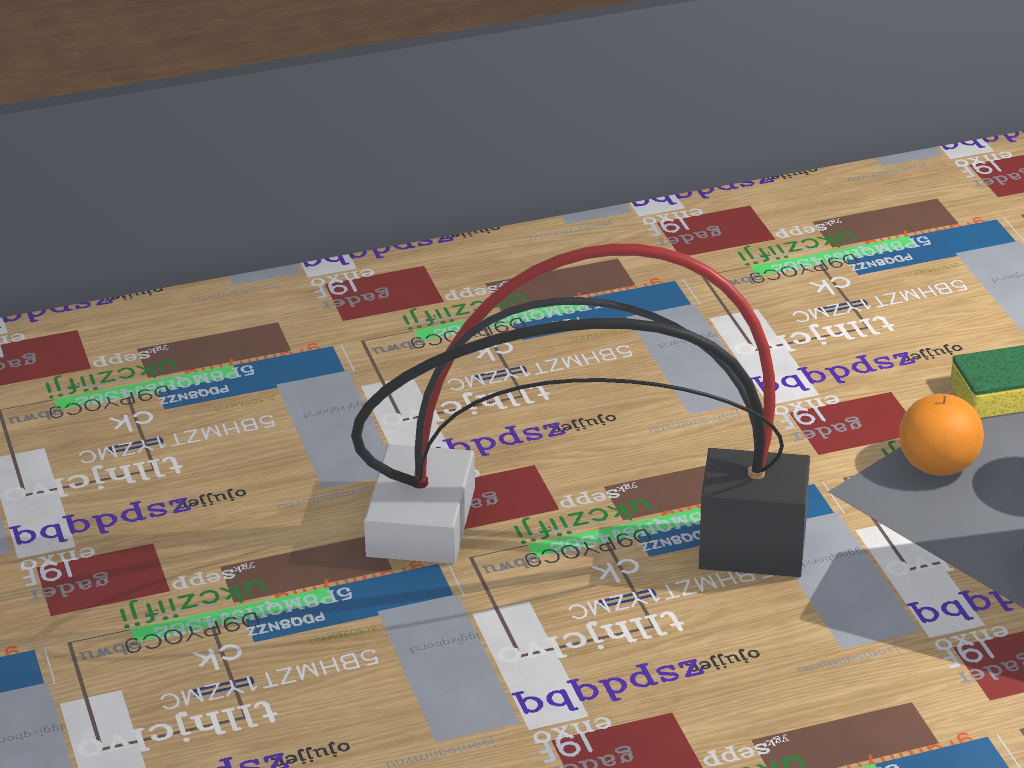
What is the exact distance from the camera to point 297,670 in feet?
8.221

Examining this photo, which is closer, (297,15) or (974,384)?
(974,384)

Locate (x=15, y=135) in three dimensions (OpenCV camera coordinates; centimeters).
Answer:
(-50.8, -25.4, 286.1)

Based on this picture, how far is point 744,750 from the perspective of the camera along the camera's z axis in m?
2.413

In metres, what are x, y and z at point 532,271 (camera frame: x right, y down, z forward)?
(0.018, -0.101, 2.510)

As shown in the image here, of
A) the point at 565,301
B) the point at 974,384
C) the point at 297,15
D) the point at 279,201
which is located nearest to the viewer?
the point at 565,301

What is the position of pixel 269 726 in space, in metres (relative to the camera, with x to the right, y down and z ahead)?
(-0.212, 0.299, 2.446)

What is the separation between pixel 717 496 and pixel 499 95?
2.123 ft

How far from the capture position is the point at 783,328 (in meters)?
2.941

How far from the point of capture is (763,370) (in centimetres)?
255.6

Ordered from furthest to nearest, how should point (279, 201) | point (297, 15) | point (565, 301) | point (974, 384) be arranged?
point (297, 15) > point (279, 201) > point (974, 384) > point (565, 301)

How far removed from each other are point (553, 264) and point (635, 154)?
2.088 feet

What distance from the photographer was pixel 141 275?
300.2cm

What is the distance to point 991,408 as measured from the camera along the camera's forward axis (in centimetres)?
279.9

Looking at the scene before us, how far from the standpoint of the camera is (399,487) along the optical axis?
8.683ft

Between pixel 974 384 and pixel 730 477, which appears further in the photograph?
pixel 974 384

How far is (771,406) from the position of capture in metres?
2.565

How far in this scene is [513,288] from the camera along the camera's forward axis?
2.517m

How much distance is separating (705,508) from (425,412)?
0.894 ft

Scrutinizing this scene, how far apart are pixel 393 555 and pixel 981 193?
912mm

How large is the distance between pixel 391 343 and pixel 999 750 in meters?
0.833

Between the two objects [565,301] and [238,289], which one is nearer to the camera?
[565,301]

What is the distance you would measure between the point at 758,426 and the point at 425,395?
1.002 ft
